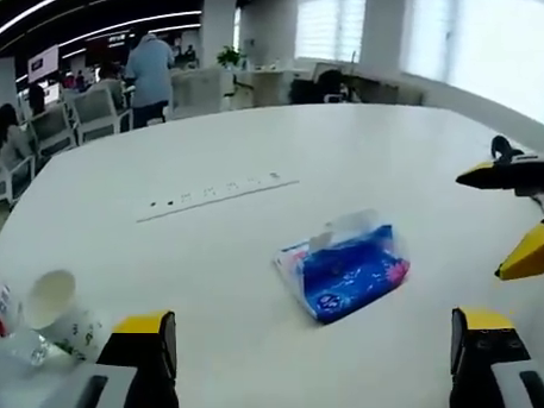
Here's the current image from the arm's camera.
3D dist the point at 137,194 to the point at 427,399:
20.7 in
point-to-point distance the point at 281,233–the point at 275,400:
8.5 in
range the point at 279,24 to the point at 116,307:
210.8 in
